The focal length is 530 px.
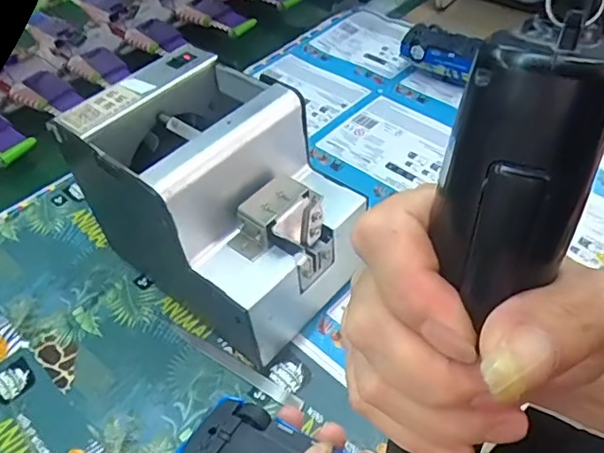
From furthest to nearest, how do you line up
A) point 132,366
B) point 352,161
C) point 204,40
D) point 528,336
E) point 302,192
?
point 204,40 > point 352,161 > point 132,366 > point 302,192 > point 528,336

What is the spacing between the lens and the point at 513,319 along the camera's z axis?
13.3cm

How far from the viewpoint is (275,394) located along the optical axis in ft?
1.201

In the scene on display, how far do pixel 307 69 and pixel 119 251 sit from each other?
33.0cm

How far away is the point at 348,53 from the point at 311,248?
1.288ft

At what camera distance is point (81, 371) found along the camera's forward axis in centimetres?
39.0

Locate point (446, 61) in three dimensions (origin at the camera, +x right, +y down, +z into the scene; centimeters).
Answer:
(15.8, -18.0, 57.6)

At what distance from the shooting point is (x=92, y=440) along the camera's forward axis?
35.4 centimetres

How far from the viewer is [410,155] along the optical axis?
0.522m

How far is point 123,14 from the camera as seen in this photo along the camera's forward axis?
0.737 m

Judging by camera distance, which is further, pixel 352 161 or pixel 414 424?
pixel 352 161

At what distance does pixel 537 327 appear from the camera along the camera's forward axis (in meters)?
0.132

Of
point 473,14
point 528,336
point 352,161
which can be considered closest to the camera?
point 528,336

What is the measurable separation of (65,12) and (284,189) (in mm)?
607

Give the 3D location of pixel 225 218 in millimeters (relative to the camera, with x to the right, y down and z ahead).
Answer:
(-52, -6, 358)

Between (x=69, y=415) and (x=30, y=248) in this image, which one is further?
(x=30, y=248)

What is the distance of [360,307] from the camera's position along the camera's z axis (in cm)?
16.7

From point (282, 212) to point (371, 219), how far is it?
0.186 meters

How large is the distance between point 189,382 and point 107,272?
134 millimetres

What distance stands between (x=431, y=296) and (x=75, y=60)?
64.4 cm

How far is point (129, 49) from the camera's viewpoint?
0.686m

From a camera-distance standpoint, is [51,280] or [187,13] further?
[187,13]

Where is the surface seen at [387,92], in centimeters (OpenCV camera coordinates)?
(9.7, -15.3, 60.2)
